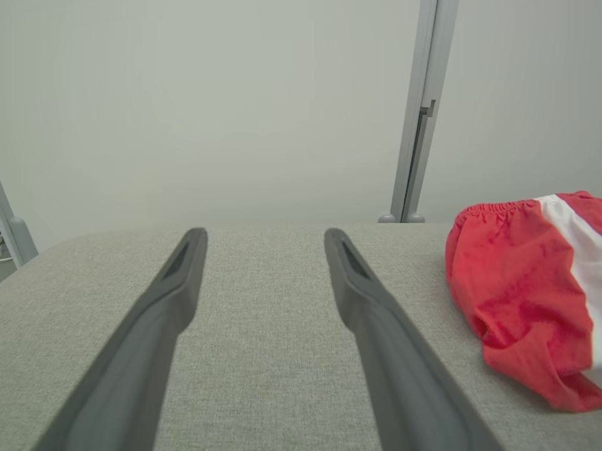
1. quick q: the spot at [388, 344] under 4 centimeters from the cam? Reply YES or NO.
NO
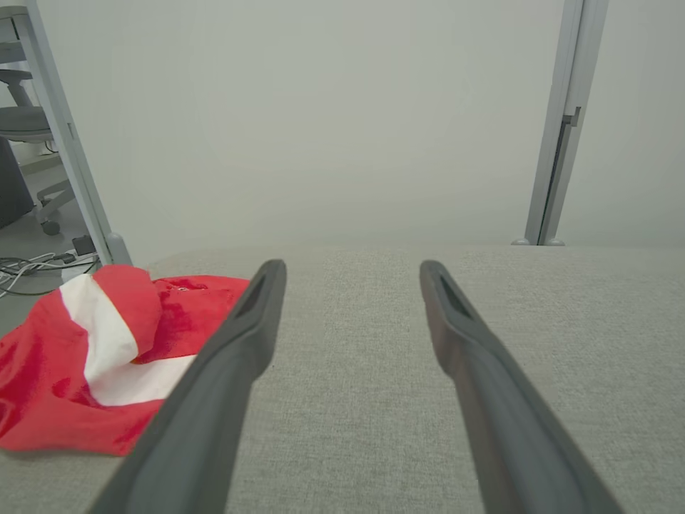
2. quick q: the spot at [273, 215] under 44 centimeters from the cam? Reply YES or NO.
NO
